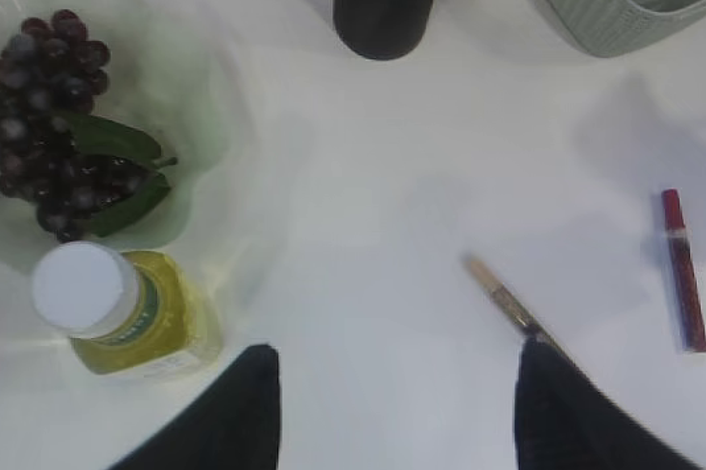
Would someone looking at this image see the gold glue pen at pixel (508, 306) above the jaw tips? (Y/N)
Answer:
Y
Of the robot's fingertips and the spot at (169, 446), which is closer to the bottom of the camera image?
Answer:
The spot at (169, 446)
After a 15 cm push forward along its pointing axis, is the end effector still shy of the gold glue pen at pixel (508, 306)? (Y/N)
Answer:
Y
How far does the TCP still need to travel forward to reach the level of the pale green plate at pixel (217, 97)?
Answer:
38 cm
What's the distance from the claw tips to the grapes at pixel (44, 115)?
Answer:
41 cm
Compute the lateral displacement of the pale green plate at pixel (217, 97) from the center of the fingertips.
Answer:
Left 13 cm
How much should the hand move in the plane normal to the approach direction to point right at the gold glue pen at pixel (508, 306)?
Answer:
Right 9 cm, down 17 cm
